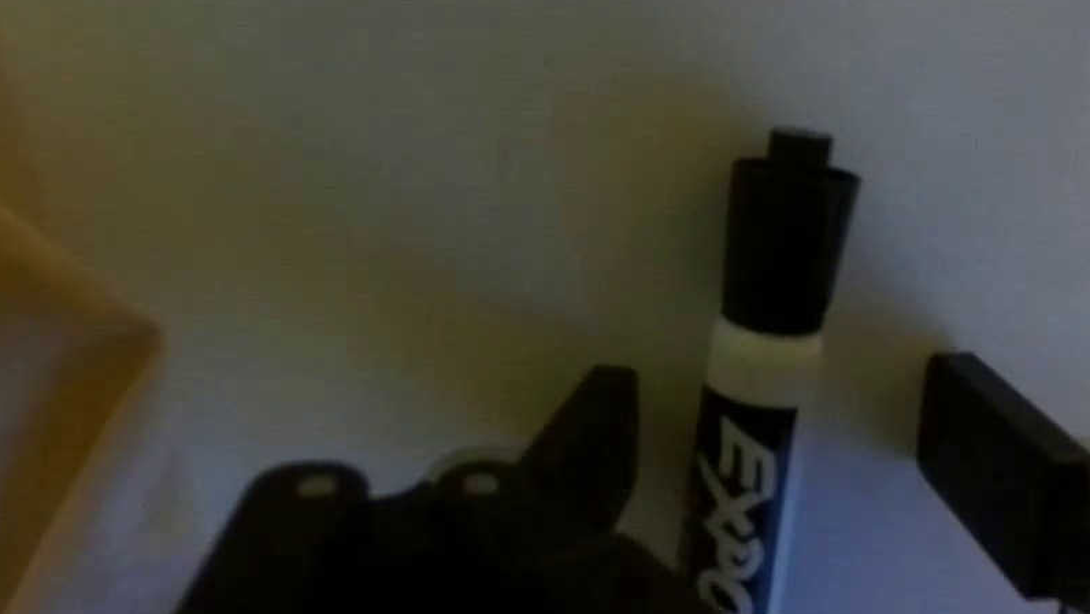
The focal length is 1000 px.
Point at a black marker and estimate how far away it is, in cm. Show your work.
Pixel: (786, 246)
Opposite edges: (708, 366), (814, 386)
Span in pixels = √((814 - 708)² + (386 - 366)²) = 108 px
Physical span ≈ 1.6 cm
Distance from the camera = focal length · physical span / span in pixels = 1000 · 1.6 / 108 = 14.8 cm
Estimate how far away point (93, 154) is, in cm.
14.0
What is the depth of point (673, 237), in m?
0.15
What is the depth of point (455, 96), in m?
0.14
